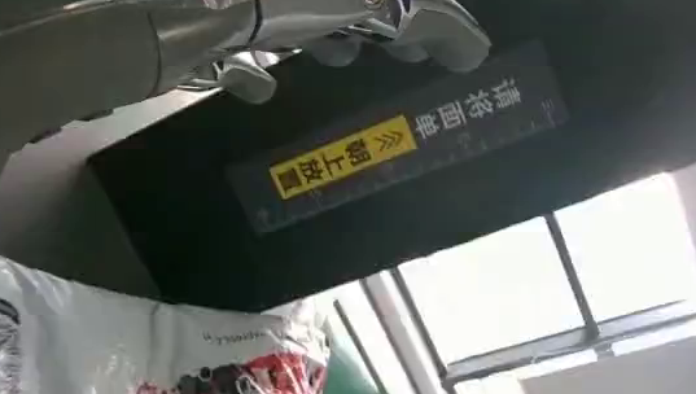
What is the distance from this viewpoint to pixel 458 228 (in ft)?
1.089

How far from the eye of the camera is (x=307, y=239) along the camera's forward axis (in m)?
0.357

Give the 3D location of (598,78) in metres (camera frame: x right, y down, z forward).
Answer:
(0.132, -0.063, 0.289)

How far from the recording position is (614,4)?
27.8 cm

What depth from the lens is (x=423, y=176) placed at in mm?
328

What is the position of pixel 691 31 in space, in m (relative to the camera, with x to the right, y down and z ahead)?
(0.172, -0.083, 0.274)

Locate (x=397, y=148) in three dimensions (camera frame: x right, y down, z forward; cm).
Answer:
(2.9, -2.9, 32.7)

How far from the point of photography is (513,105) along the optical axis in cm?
30.4

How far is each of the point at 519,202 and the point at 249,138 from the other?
168 millimetres

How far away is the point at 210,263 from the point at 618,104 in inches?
10.62

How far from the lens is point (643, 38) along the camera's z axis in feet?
0.917

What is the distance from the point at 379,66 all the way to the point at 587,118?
0.385 feet

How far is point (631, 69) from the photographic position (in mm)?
284

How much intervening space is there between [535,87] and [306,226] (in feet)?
0.525

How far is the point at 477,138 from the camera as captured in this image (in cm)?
31.4

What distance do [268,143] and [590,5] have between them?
0.643ft

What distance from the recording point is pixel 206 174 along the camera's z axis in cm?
36.2

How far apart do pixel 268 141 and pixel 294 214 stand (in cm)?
4.9
